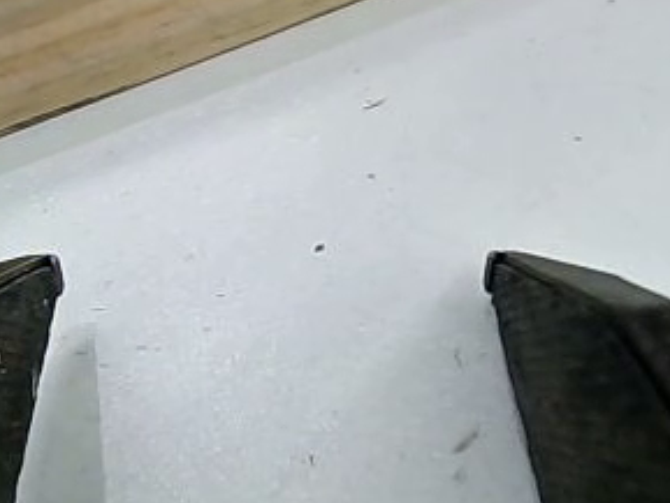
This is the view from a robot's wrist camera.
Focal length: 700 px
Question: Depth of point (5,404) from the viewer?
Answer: Around 8.0 cm.

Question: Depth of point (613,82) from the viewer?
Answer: Around 13.0 cm.

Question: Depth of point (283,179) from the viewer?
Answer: Around 12.2 cm.

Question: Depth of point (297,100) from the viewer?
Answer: Around 13.0 cm.

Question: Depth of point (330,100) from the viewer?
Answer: Around 13.0 cm.

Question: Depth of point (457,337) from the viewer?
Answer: Around 10.6 cm.

